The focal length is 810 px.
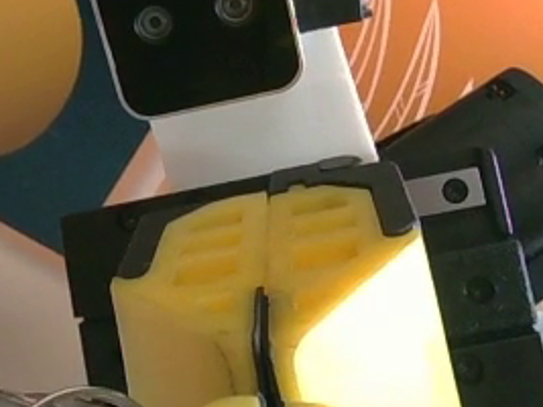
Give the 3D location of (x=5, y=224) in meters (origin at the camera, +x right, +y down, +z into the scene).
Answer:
(-0.221, 0.017, 0.665)

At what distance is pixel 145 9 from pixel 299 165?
4.9cm

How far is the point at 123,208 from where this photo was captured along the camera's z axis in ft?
0.601

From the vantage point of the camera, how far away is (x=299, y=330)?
10.4 cm

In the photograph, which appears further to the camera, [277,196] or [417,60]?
[417,60]

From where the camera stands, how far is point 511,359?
17.8 cm

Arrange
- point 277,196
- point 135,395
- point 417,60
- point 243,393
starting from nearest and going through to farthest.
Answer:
point 243,393 → point 135,395 → point 277,196 → point 417,60

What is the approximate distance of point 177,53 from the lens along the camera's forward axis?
0.180m

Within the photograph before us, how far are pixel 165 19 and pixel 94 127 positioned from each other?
1.578ft

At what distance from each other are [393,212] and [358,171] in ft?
0.095

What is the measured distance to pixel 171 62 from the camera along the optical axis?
0.181 m

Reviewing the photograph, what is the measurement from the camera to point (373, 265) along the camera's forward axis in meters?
0.116

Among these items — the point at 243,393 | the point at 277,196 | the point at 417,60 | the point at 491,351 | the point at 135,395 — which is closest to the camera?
the point at 243,393

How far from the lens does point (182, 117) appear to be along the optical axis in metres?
0.190

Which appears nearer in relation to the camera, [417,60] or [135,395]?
[135,395]

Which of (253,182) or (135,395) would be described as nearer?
(135,395)

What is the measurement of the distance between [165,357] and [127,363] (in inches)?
0.46

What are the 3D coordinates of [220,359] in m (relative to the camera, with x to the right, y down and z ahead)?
(-0.007, 0.020, 0.107)

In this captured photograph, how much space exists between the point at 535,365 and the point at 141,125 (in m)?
0.506

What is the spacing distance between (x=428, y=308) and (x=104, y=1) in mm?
101

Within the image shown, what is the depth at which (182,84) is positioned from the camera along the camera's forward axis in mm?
182

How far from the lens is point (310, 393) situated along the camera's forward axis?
0.103 meters

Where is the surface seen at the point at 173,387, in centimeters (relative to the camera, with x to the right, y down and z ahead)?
(-1.4, 2.6, 11.7)
